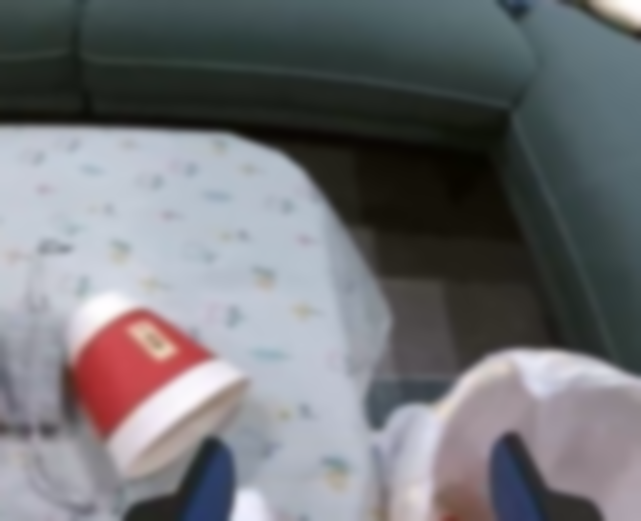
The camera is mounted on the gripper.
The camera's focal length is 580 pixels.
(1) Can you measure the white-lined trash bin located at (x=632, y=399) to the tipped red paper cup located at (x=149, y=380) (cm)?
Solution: 32.0 centimetres
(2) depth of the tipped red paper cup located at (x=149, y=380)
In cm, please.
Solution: 27.6 centimetres
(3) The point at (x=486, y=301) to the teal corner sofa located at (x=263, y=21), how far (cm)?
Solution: 62.4 centimetres
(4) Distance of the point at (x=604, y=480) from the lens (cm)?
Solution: 40.4 centimetres
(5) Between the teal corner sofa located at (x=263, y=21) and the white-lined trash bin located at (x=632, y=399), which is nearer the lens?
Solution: The white-lined trash bin
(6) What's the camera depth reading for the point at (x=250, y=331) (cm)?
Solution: 35.4 centimetres
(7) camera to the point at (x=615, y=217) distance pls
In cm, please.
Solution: 66.8 centimetres
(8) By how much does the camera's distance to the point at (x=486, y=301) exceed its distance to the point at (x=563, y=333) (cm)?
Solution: 25.5 centimetres
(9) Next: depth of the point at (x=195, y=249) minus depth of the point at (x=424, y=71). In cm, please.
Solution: -45.4 centimetres
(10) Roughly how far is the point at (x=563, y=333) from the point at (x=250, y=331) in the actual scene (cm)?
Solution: 58.5 centimetres
